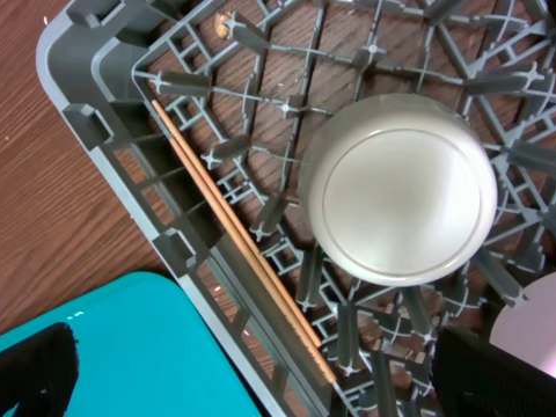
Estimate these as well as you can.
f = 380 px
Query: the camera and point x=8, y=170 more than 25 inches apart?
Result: No.
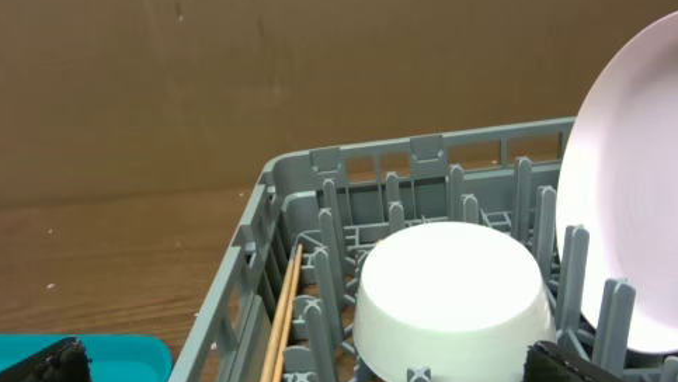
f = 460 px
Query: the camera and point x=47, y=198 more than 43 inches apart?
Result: No.
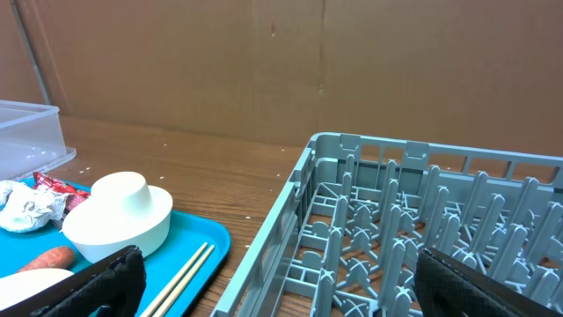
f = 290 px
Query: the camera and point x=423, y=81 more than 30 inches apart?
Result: No.
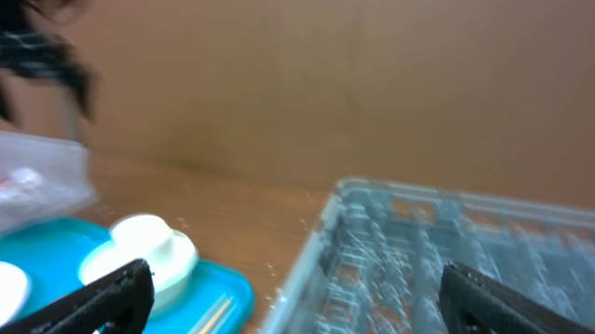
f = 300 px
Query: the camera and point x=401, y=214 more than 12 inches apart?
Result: Yes.
